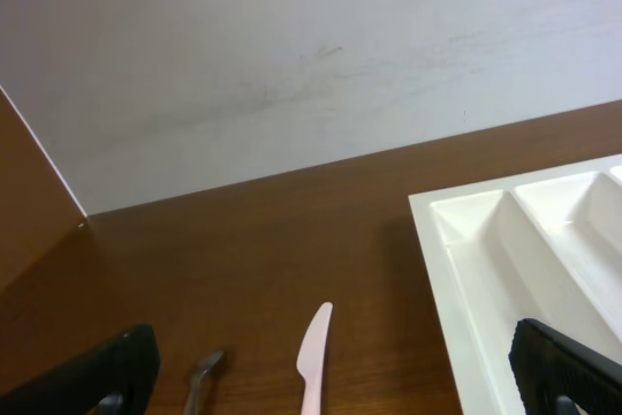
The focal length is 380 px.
Suppose the thin metal utensil at (204, 364) gets nudged to the left in the picture; would it end up more centred? Format: JSON
Answer: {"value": "no"}
Which side of the pale plastic knife at (309, 363), right or left, should a spoon go if it must sit between the pale plastic knife at (309, 363) and the thin metal utensil at (204, 364) in the picture? Format: JSON
Answer: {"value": "left"}
